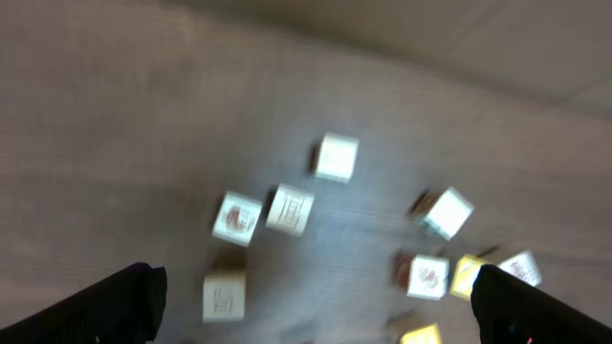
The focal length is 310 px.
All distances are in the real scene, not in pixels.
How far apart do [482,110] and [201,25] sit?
0.941 feet

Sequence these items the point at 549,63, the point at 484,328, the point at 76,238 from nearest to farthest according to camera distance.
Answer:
the point at 484,328, the point at 76,238, the point at 549,63

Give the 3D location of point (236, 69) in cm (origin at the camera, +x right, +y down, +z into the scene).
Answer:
(-6.5, -9.5, 28.4)

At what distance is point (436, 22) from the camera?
0.829ft

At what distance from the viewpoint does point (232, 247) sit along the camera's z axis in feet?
0.874

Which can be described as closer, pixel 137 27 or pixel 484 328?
pixel 484 328

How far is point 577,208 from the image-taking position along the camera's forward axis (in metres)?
0.317

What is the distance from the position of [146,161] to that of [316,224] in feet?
0.512

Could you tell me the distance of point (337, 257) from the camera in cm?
27.8

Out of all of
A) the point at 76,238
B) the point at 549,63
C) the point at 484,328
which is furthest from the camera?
the point at 549,63

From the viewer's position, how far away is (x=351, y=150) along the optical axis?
25.7cm

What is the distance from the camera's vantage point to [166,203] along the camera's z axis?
0.863ft

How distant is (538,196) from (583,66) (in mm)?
125

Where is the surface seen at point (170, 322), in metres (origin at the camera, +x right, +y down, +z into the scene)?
(-0.112, 0.123, 0.253)

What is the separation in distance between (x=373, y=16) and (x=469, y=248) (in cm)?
23.1

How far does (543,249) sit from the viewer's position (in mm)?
307

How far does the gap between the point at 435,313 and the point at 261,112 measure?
24.5 centimetres

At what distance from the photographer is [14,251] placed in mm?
243

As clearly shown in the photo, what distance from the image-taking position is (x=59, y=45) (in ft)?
0.870

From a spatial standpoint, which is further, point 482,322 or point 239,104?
point 239,104

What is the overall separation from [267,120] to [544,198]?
28.9 centimetres

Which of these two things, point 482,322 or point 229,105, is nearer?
point 482,322

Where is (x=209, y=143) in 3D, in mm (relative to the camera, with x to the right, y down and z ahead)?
(-86, -25, 273)
